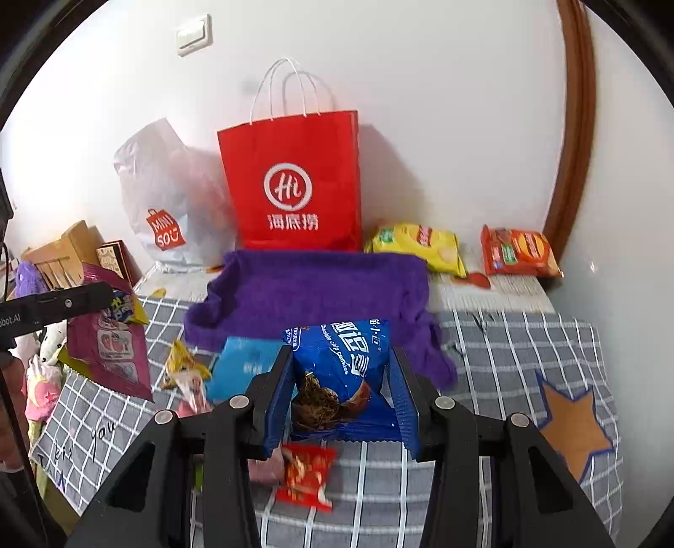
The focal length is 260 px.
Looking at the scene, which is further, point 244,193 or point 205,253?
point 205,253

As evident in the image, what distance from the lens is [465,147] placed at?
16.30 inches

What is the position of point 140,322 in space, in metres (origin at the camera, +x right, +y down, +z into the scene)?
(-0.142, 0.025, 0.142)

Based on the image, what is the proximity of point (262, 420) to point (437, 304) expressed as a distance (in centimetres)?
36.7

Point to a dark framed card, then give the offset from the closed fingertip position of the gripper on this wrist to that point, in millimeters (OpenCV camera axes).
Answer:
[119,256], offset (-768, -140, 517)

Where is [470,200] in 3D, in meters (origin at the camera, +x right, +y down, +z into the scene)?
(0.271, -0.183, 0.480)

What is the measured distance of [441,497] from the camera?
0.04 meters

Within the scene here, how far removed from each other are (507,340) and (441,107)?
0.42 metres

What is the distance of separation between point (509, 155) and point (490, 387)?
17.62 inches

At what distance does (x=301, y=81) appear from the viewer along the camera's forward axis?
1.196 feet

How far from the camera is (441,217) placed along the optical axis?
51.3 centimetres

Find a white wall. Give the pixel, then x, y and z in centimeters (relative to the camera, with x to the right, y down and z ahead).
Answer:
(421, 104), at (14.5, -33.4, 37.5)

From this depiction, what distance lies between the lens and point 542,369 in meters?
0.27

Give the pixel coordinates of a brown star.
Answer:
(573,425)

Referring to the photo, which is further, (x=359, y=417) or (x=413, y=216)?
(x=413, y=216)

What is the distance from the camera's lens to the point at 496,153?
0.41 meters

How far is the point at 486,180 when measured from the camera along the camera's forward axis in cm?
44.7

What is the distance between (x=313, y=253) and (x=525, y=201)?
0.48 metres

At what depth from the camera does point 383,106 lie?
387 mm

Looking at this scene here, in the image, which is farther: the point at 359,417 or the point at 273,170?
the point at 273,170
